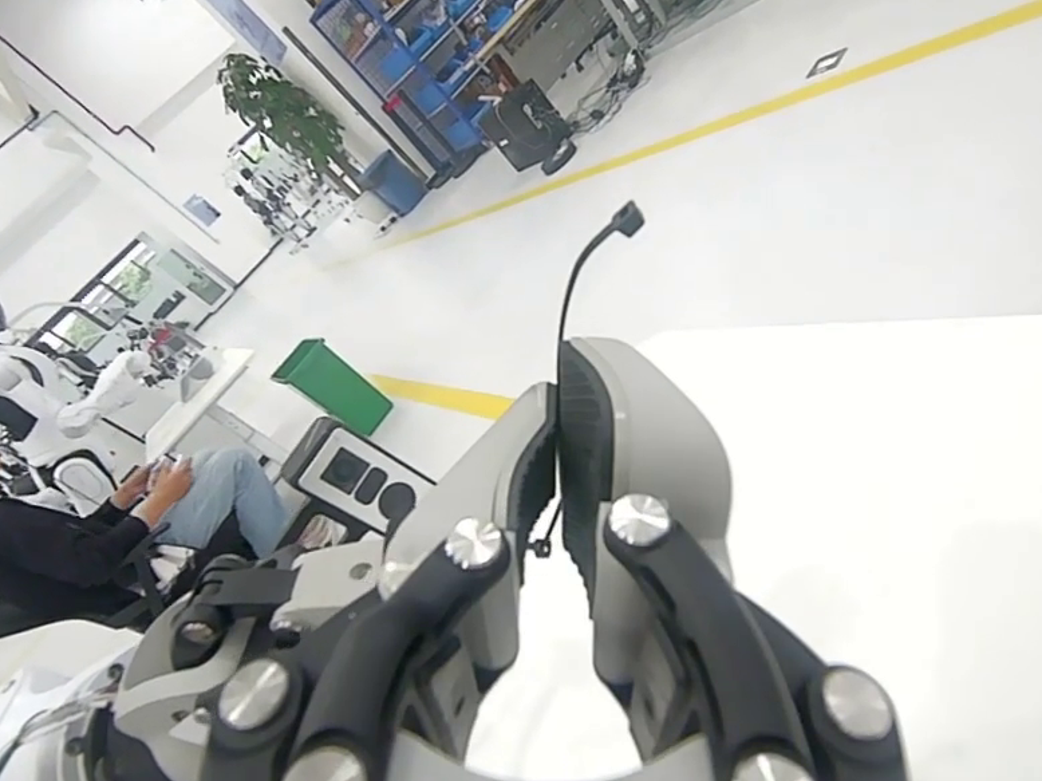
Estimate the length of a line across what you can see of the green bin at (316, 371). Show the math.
True size ≈ 47.3 cm
Edges: (290, 354), (379, 423)
Size in pixels = √((379 − 290)² + (423 − 354)²) = 113 px
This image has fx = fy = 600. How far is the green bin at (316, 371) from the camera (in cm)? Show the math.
Distance from the camera = focal length × true size ÷ size in pixels = 600 × 47.3 ÷ 113 = 251.2 cm
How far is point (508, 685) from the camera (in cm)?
41.0
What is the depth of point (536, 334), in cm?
231.7
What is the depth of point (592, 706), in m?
0.358
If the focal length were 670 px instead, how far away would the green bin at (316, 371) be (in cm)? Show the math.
Distance from the camera = focal length × true size ÷ size in pixels = 670 × 47.3 ÷ 113 = 280.5 cm
